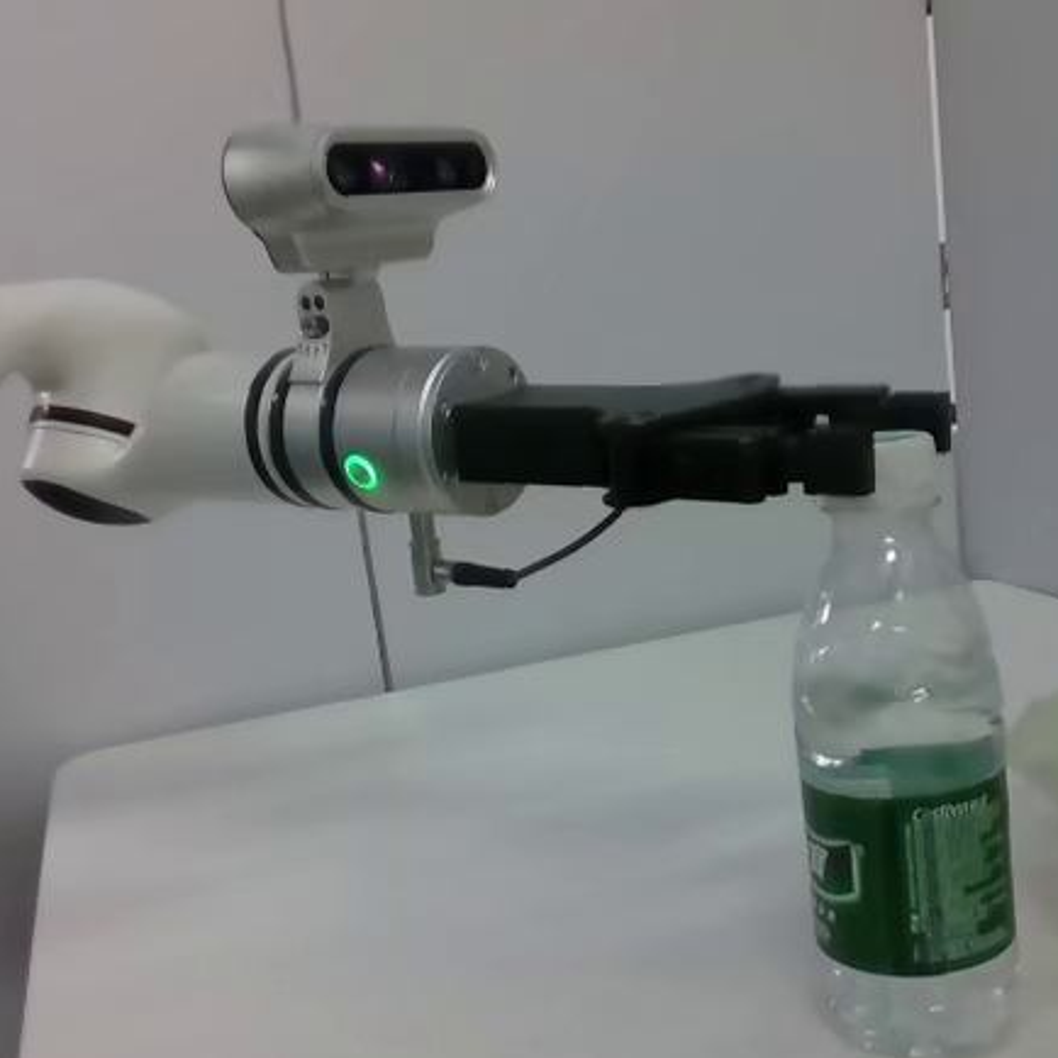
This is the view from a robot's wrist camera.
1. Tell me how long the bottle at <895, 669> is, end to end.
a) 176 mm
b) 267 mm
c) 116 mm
a)
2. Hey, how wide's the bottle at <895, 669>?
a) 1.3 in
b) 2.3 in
b)
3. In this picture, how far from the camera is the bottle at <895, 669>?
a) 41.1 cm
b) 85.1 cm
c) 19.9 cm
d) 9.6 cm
a)
